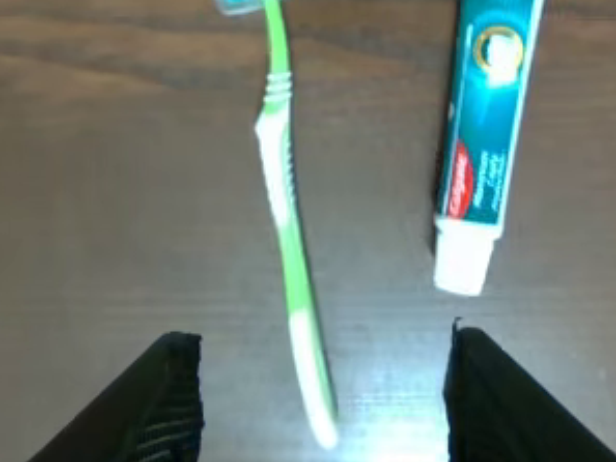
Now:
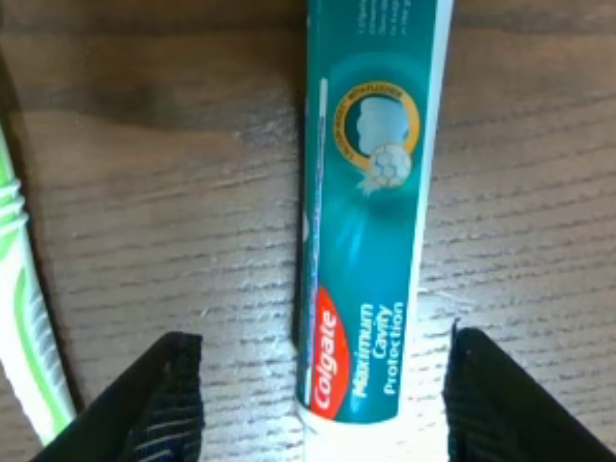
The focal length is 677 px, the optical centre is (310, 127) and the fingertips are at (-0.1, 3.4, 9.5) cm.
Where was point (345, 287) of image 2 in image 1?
[474, 141]
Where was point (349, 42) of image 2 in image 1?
[486, 4]
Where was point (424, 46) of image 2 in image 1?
[527, 9]
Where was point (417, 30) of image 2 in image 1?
[524, 3]
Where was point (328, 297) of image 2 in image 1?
[463, 146]
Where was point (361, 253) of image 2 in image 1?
[484, 122]
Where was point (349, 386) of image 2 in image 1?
[471, 201]
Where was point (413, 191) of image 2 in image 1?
[516, 90]
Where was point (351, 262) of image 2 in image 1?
[478, 126]
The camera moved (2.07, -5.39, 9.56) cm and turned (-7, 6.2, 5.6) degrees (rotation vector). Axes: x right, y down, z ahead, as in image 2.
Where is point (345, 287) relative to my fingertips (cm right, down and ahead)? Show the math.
In image 1: (474, 141)
Lens distortion: small
Without the rotation = (474, 141) rotated by (7, -6.2, -5.6) degrees = (395, 46)
Shift in y = 46 - 287 = -241 px
Pixels from centre = 46 - 127 = -81 px
Depth = (focal length · move down - pixels from centre · move ahead) / shift = (677 · (-5.39) - (-81) · 9.56) / (-241) = (-3649.03 - (-774.36)) / (-241) = -2874.67 / (-241) = 11.9 cm
Right of the camera = (x - centre x) · depth / focal length = (345 - 310) · 11.9 / 677 = 0.6 cm
Down from the camera = (y - centre y) · depth / focal length = (287 - 127) · 11.9 / 677 = 2.8 cm
From the fingertips = (right, down, depth) - fingertips = (0.6, 2.8, 11.9) - (-0.1, 3.4, 9.5) = (0.7, -0.6, 2.4) cm
Between the fingers? no
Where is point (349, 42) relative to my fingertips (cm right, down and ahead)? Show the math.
In image 1: (486, 4)
Lens distortion: small
Without the rotation = (486, 4) rotated by (7, -6.2, -5.6) degrees = (397, -94)
Shift in y = -94 - 42 = -136 px
Pixels from centre = -94 - 127 = -221 px
Depth = (focal length · move down - pixels from centre · move ahead) / shift = (677 · (-5.39) - (-221) · 9.56) / (-136) = (-3649.03 - (-2112.76)) / (-136) = -1536.27 / (-136) = 11.3 cm
Right of the camera = (x - centre x) · depth / focal length = (349 - 310) · 11.3 / 677 = 0.7 cm
Down from the camera = (y - centre y) · depth / focal length = (42 - 127) · 11.3 / 677 = -1.4 cm
From the fingertips = (right, down, depth) - fingertips = (0.7, -1.4, 11.3) - (-0.1, 3.4, 9.5) = (0.8, -4.8, 1.8) cm
Between the fingers? no
